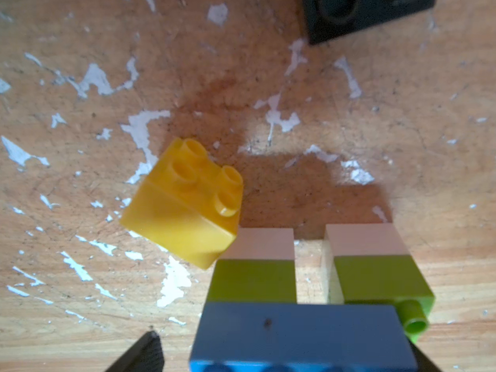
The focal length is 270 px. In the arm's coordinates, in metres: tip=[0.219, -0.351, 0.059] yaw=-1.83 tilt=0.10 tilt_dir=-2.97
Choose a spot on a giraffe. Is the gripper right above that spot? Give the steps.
Giraffe: pixel (309, 325)
Where the gripper would land: (271, 344)
Error right in the picture ≈ 0.012 m
Error up in the picture ≈ 0.019 m
Picture right, in the arm's axes = (cos(yaw), sin(yaw)) = (cos(-1.83), sin(-1.83)) = (-0.256, -0.967)
Picture up, in the arm's axes = (-sin(yaw), cos(yaw)) = (0.967, -0.256)
Move = error right × picture right + error up × picture up = 0.012 × (-0.256, -0.967) + 0.019 × (0.967, -0.256) = (0.015, -0.016) m
Target = tip + move = (0.219, -0.351) + (0.015, -0.016) = (0.234, -0.367) m
Distance to move = √(0.015² + (-0.016)²) = 0.022 m
Lined up (within 0.02 m)? 0.022 ≥ 0.02, so no
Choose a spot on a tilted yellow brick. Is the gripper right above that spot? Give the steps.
Tilted yellow brick: pixel (184, 207)
Where the gripper would land: (271, 344)
Error right in the picture ≈ -0.025 m
Error up in the picture ≈ 0.049 m
Picture right, in the arm's axes = (cos(yaw), sin(yaw)) = (cos(-1.83), sin(-1.83)) = (-0.256, -0.967)
Picture up, in the arm's axes = (-sin(yaw), cos(yaw)) = (0.967, -0.256)
Move = error right × picture right + error up × picture up = -0.025 × (-0.256, -0.967) + 0.049 × (0.967, -0.256) = (0.054, 0.012) m
Target = tip + move = (0.219, -0.351) + (0.054, 0.012) = (0.273, -0.339) m
Distance to move = √(0.054² + 0.012²) = 0.055 m
Lined up (within 0.02 m)? 0.055 ≥ 0.02, so no
